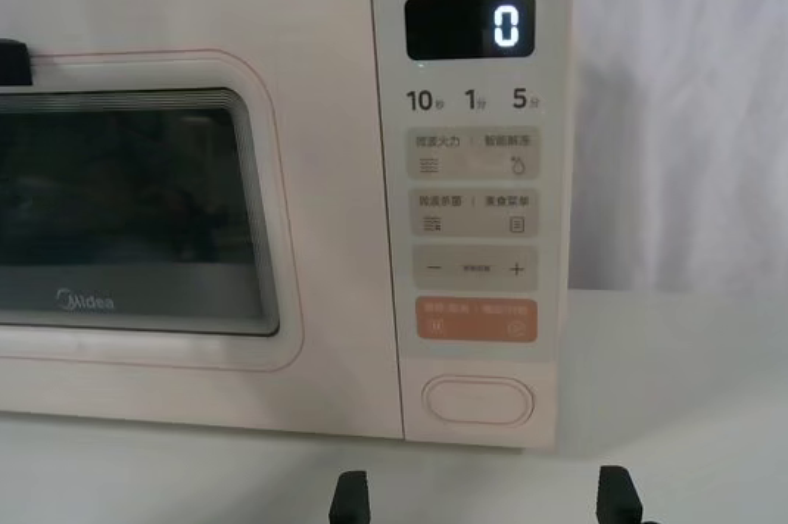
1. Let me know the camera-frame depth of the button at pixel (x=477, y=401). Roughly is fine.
30 cm
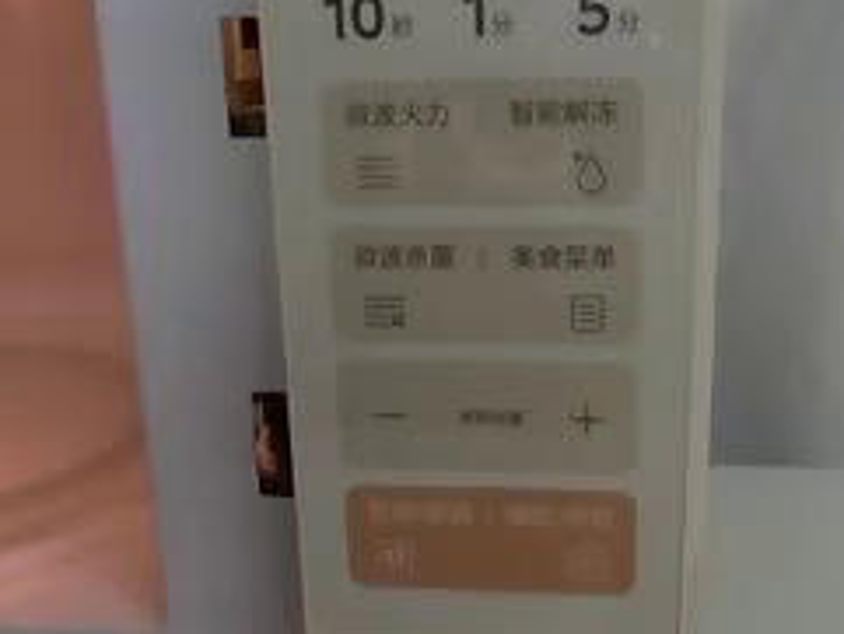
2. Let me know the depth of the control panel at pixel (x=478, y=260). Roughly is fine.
26 cm
